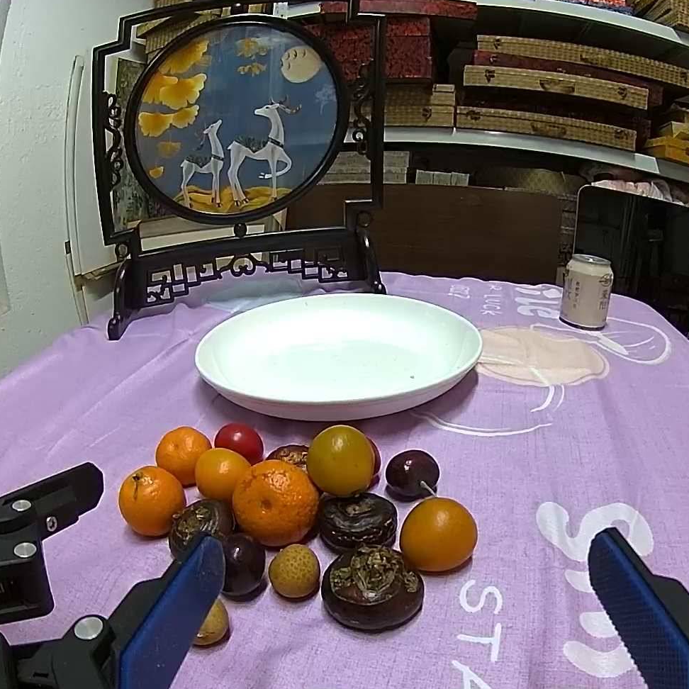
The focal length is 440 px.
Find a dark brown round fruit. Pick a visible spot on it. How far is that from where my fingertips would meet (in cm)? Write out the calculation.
Where the fingertips would meet: pixel (413, 529), depth ≈ 12.9 cm
Dark brown round fruit: pixel (354, 521), depth ≈ 20.9 cm
Ahead = object depth - fingertip depth = 20.9 - 12.9 = 8.0 cm
Right of the fingertips ≈ -2.9 cm
Down from the fingertips ≈ 1.9 cm
Distance = √(ahead² + right² + down²) = √(8.0² + (-2.9)² + 1.9²) = 8.7 cm
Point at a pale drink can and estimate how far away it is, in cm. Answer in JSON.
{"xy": [586, 297], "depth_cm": 51.1}
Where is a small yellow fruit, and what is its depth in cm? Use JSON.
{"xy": [295, 568], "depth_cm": 18.3}
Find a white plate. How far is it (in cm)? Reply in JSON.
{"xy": [342, 354], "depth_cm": 41.2}
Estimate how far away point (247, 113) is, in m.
0.45
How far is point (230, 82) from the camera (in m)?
0.41
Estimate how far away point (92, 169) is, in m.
1.01
